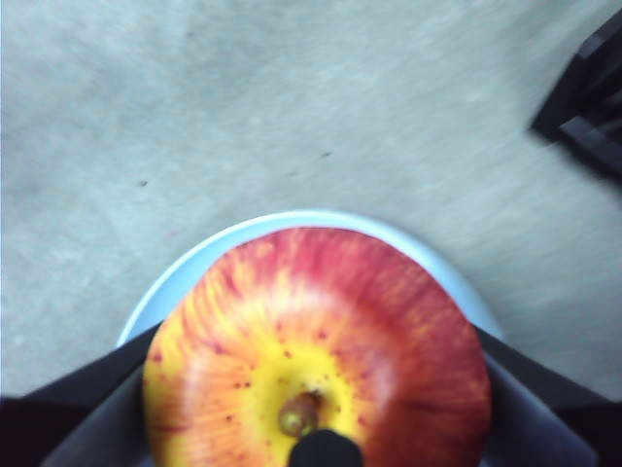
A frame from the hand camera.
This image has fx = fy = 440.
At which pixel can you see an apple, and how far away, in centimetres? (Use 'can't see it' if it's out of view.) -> x=315, y=350, 8.0 centimeters
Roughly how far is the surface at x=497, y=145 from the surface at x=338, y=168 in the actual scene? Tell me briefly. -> It comes to 9.9 centimeters.
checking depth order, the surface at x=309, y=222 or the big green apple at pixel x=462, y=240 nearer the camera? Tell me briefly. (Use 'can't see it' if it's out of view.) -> can't see it
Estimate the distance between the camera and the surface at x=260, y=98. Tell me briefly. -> That's 30.0 centimeters.
